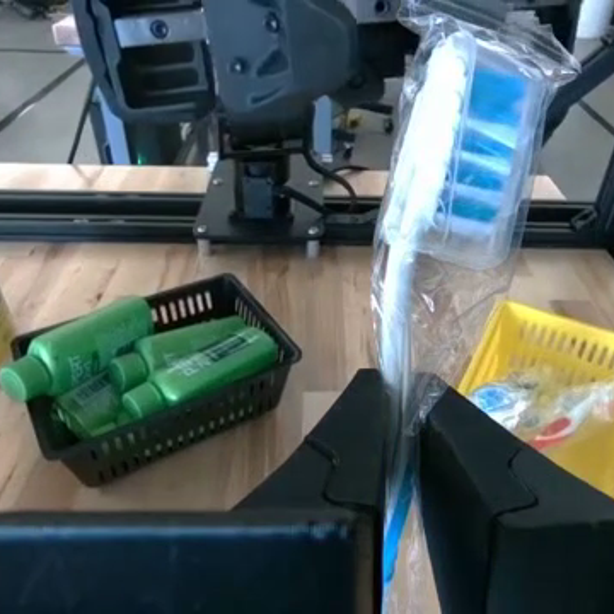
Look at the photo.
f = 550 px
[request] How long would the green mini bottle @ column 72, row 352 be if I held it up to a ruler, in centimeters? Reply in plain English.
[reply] The span of the green mini bottle @ column 72, row 352 along its longest direction is 9.6 cm.
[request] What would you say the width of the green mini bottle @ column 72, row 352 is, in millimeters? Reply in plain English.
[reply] From the image, the width of the green mini bottle @ column 72, row 352 is estimated at 34 mm.
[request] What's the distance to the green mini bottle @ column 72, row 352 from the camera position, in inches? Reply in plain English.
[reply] The green mini bottle @ column 72, row 352 appears at a camera distance of 12.7 in.
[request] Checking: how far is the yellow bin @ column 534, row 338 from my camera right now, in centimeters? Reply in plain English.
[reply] The yellow bin @ column 534, row 338 is at a depth of 39.9 cm.
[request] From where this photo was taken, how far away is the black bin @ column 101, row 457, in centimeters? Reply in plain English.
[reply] Seen from the camera, the black bin @ column 101, row 457 lies at a depth of 31.0 cm.
